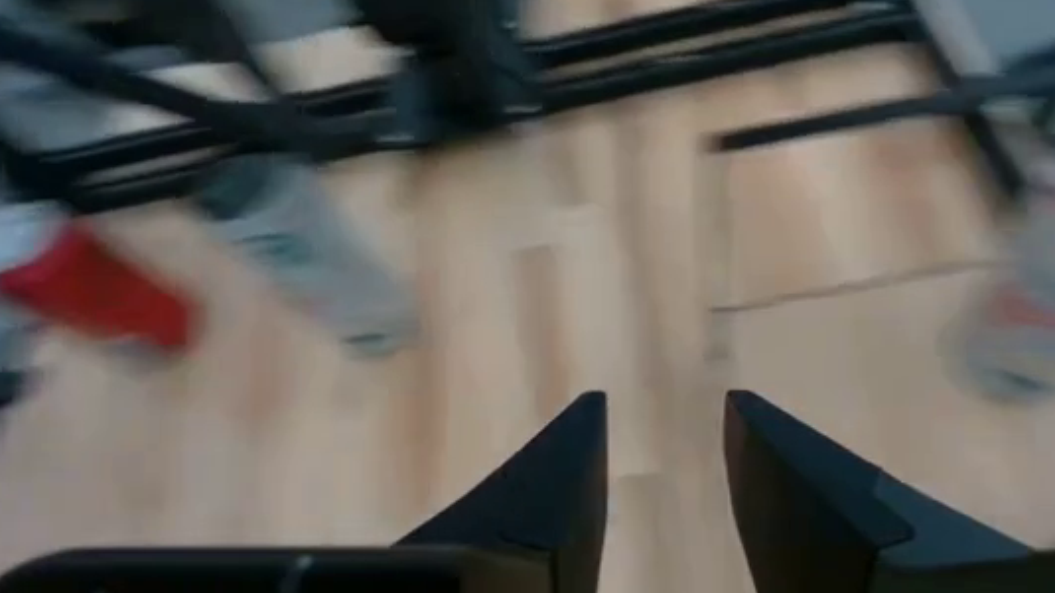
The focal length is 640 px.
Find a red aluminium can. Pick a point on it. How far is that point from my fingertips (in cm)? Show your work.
Where the fingertips would meet: pixel (674, 415), depth ~ 10.9 cm
Red aluminium can: pixel (54, 268), depth ~ 38.1 cm
Forward = object depth - fingertip depth = 38.1 - 10.9 = 27.2 cm
Right of the fingertips ~ -34.7 cm
Down from the fingertips ~ -4.1 cm
Distance = sqrt(forward**2 + right**2 + down**2) = sqrt(27.2**2 + (-34.7)**2 + (-4.1)**2) = 44.3 cm
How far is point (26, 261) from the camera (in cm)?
37.2
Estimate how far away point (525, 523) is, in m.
0.063
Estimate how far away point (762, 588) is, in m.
0.088
